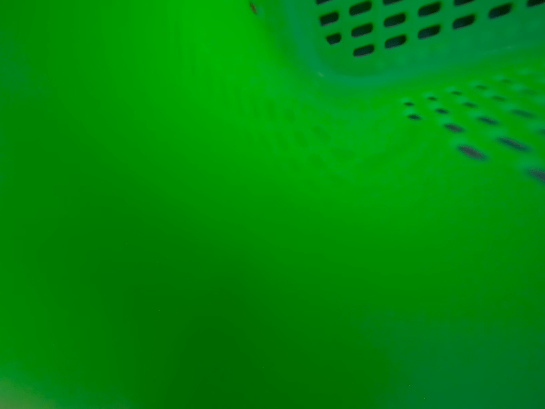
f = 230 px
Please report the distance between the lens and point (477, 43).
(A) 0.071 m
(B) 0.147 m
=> (A)
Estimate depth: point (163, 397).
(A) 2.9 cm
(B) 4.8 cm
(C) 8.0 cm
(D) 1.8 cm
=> (A)
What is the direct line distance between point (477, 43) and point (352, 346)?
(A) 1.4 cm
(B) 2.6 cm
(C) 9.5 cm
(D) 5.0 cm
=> (C)
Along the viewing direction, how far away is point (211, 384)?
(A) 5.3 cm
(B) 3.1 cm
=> (B)
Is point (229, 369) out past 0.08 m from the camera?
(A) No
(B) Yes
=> (A)
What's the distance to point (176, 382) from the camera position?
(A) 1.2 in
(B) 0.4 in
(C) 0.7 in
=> (A)
